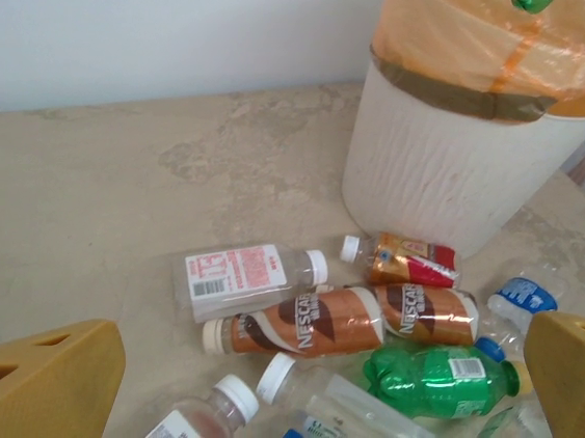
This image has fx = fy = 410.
If you spun the picture half a turn, which of the small red-labelled bottle located at [391, 258] or the green bottle located at [432, 381] would sit lower in the frame? Answer in JSON.
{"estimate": "the small red-labelled bottle"}
Which vertical rule-of-thirds line is the green bottle located at [432, 381] farther from: left or right? Answer in JSON.
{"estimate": "left"}
If the hand sits mid-frame, which side of it, left or right, has less room to spare because of the green bottle located at [432, 381]? Answer in JSON.
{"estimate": "right"}
Which way, right or left, would I slide the gripper in a photo edit to move it away from the small red-labelled bottle located at [391, 258]? Answer in JSON.
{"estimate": "left"}
Suppose a robot drags the small red-labelled bottle located at [391, 258] a little to the left. Relative to the image, is that away from the centre or toward the centre? Answer in JSON.
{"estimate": "toward the centre"}
Suppose a haze effect is added that grows stronger toward the bottom of the picture; which of the green bottle located at [432, 381] or the small red-labelled bottle located at [391, 258] looks hazier? Answer in JSON.
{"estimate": "the green bottle"}
